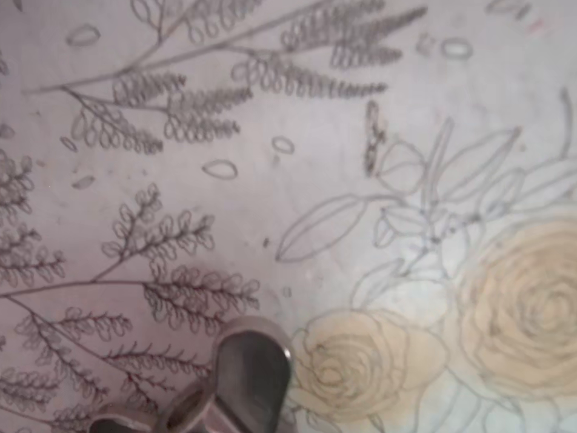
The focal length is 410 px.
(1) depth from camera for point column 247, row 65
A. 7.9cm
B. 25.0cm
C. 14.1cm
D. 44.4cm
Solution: A
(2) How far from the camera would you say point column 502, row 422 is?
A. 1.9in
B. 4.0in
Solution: B
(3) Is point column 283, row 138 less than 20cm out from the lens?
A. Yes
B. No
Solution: A
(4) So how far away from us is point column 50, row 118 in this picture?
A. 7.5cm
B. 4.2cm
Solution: A
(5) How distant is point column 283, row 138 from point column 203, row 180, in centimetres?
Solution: 1.8cm.
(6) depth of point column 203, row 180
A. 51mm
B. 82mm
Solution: B
